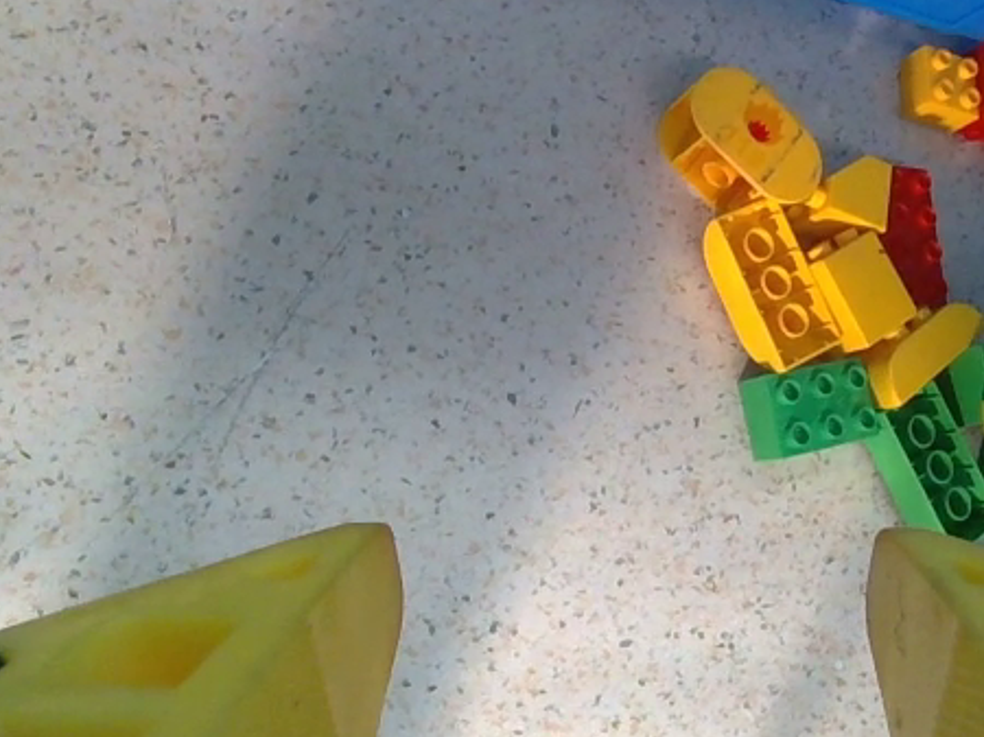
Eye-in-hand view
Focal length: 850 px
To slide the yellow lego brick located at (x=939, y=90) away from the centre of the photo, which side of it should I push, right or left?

left

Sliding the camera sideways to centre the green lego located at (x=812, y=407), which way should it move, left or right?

right

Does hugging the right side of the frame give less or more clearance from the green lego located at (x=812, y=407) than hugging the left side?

less

